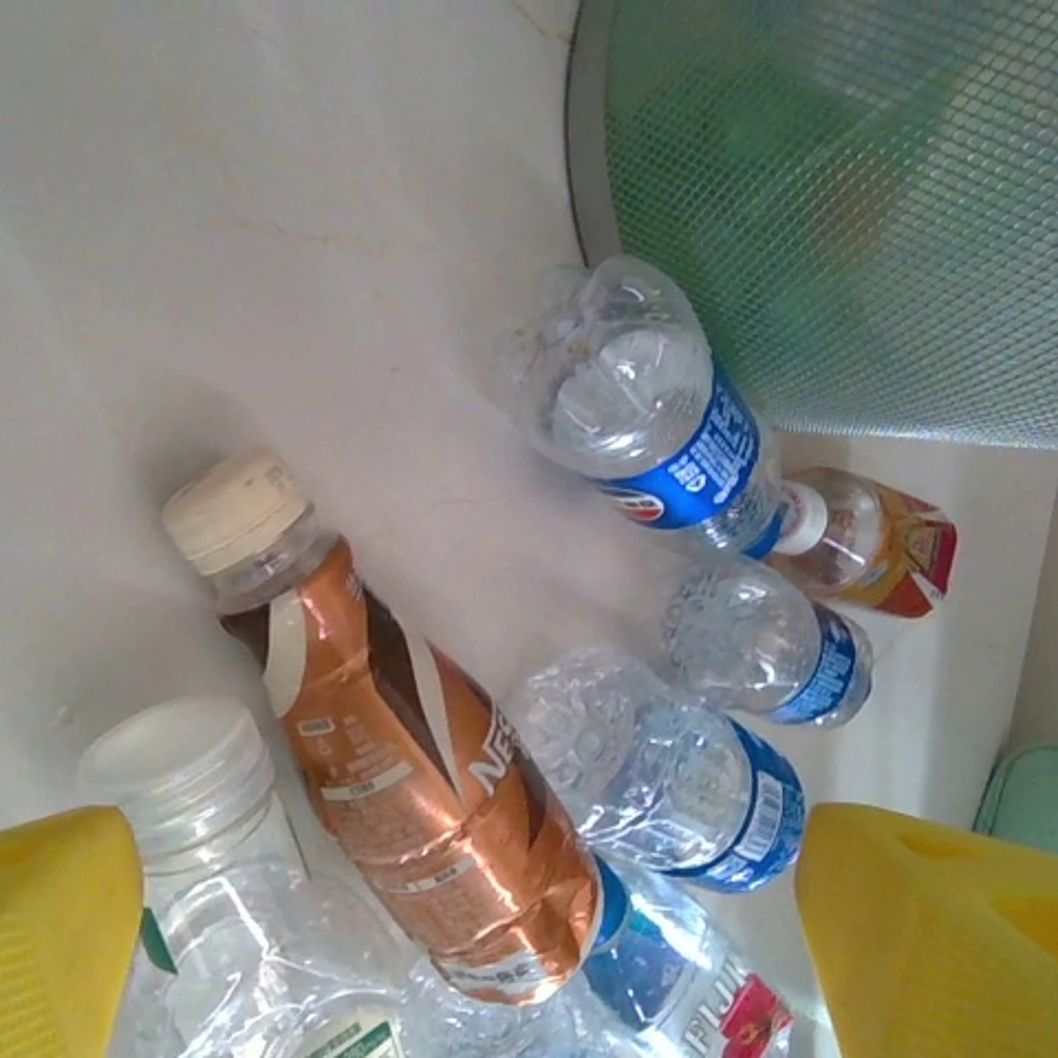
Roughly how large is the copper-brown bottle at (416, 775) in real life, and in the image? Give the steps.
Real size ≈ 16.3 cm
Edges: (199, 477), (565, 979)
Apparent size = √((565 − 199)² + (979 − 477)²) = 621 px
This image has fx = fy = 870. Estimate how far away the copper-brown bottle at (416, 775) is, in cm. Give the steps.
Distance from the camera = focal length × real size ÷ apparent size = 870 × 16.3 ÷ 621 = 22.8 cm
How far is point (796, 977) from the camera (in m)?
0.477
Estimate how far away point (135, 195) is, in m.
0.203
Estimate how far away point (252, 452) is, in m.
0.208
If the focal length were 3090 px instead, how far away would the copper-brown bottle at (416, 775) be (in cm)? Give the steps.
Distance from the camera = focal length × real size ÷ apparent size = 3090 × 16.3 ÷ 621 = 81.1 cm
